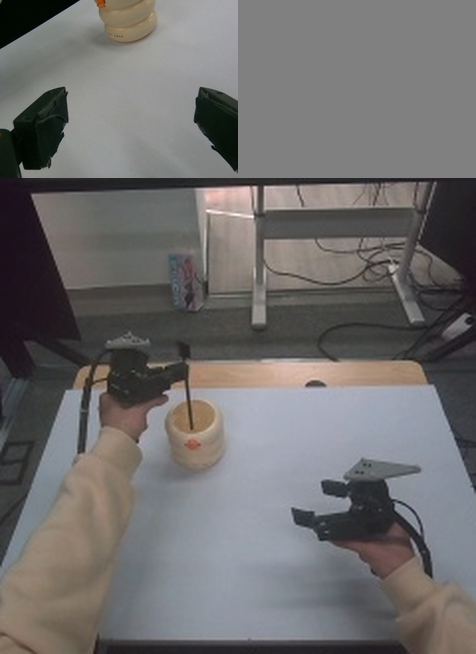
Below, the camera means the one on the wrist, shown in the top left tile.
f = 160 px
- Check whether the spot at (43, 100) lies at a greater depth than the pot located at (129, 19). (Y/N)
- N
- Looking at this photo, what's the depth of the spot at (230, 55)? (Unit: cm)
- 22.3 centimeters
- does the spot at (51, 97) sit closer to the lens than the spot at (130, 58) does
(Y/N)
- Y
